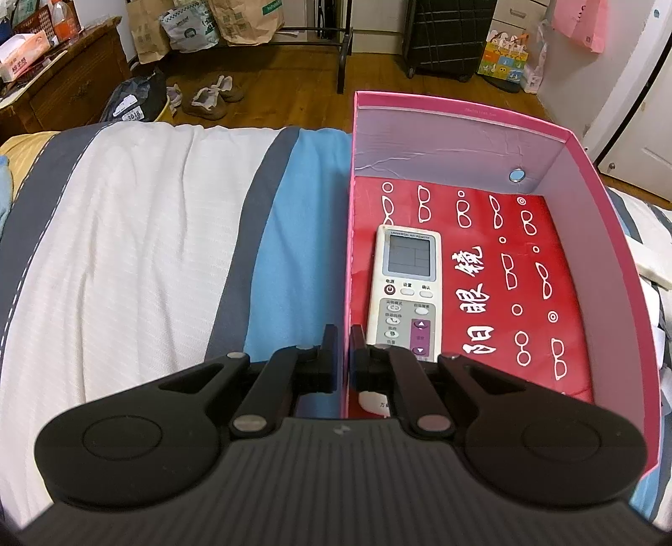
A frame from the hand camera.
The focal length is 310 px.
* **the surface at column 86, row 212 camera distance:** 0.285 m
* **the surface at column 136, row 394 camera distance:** 0.062 m
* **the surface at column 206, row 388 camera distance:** 0.070 m
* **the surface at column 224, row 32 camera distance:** 0.946 m
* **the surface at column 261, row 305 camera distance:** 0.250 m
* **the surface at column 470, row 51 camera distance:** 1.091 m
